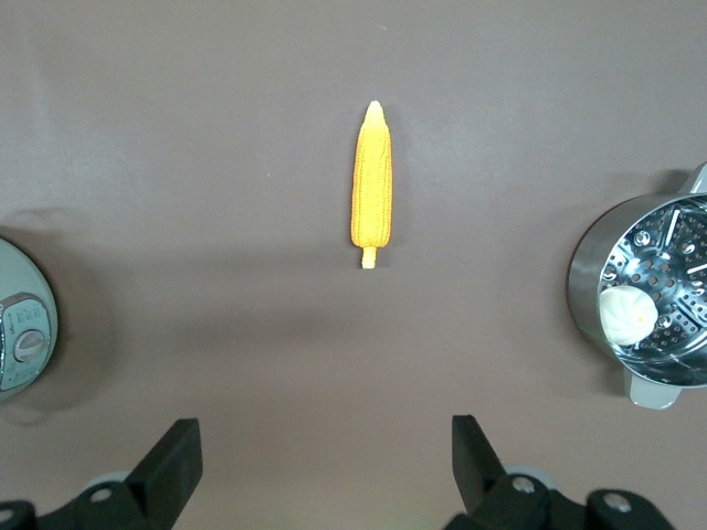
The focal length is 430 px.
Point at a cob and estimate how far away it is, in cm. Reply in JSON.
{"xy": [371, 201], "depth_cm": 52.7}
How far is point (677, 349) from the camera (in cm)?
57.6
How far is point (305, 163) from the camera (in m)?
0.56
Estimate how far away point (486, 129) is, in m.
0.55
